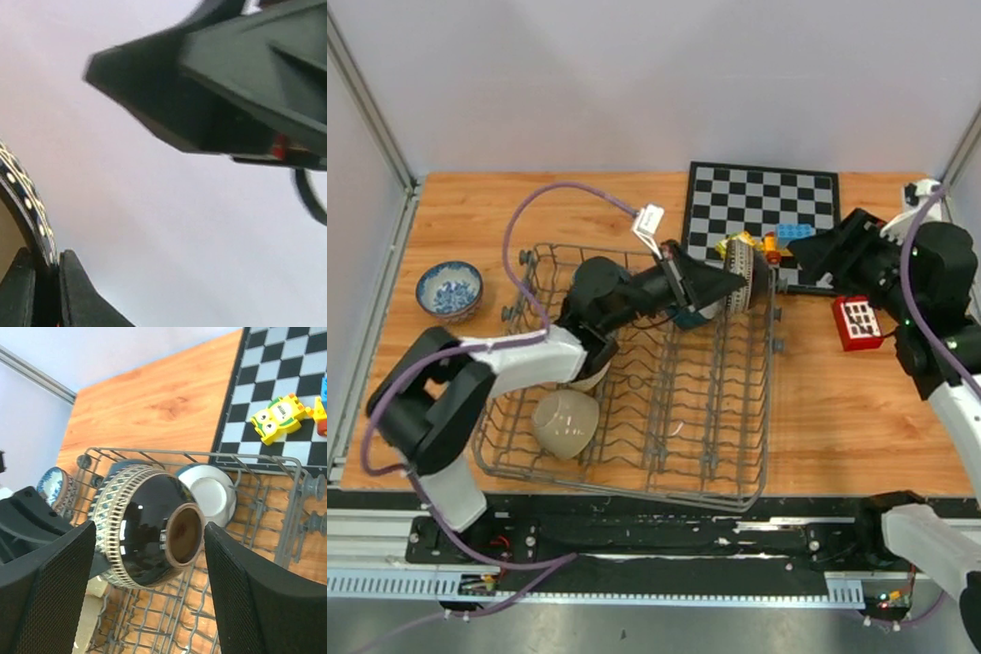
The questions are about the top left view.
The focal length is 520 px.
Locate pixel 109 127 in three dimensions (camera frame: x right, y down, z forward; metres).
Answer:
(-0.071, -0.045, 0.667)

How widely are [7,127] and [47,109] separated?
58 millimetres

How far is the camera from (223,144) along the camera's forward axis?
262mm

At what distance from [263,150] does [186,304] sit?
566mm

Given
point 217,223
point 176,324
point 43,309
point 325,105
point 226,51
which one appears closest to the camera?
point 43,309

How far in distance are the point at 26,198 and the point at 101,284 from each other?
65.5 centimetres

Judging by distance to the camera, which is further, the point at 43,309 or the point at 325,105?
the point at 325,105

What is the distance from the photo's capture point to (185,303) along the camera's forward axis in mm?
772

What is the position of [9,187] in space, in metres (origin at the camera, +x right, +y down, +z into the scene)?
(-0.035, 0.005, 0.115)

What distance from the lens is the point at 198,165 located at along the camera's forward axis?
695 mm

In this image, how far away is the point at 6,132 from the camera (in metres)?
0.66

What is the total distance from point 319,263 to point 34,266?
692 millimetres

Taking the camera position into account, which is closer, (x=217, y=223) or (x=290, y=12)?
(x=290, y=12)

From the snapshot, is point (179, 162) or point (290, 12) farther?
point (179, 162)

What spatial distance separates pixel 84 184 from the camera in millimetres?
692

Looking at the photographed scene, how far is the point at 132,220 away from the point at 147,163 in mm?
85

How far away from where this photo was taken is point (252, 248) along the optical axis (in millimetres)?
744

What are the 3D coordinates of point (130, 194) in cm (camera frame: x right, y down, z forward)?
(-4.6, 4.2, 70.3)

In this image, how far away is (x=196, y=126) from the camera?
0.864 feet

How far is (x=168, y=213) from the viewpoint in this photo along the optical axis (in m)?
0.72

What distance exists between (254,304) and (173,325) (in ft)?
0.39

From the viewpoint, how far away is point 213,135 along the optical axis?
26.8cm

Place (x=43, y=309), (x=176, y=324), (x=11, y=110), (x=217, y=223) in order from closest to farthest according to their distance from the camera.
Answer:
1. (x=43, y=309)
2. (x=11, y=110)
3. (x=217, y=223)
4. (x=176, y=324)
